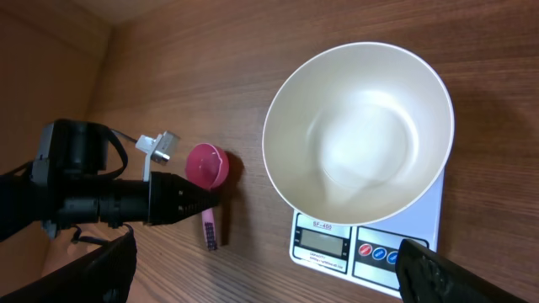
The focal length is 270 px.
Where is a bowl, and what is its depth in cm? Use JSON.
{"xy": [360, 123], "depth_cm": 30.3}
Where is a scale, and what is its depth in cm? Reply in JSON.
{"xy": [349, 252], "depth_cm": 29.6}
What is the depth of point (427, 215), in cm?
26.0
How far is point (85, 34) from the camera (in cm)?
75.8
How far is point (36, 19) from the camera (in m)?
0.672
